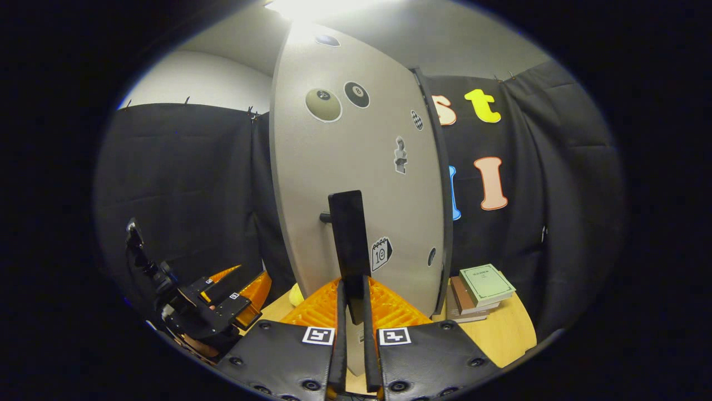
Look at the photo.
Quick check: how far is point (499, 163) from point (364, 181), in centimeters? Just about 90.3 cm.
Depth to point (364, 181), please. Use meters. It's roughly 0.180 m from the lens.
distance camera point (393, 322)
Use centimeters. It's about 8.1 cm away.
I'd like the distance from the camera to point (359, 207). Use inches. 5.2 in or so.
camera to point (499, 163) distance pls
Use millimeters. Somewhere near 674 mm.
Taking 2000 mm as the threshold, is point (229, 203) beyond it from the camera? No
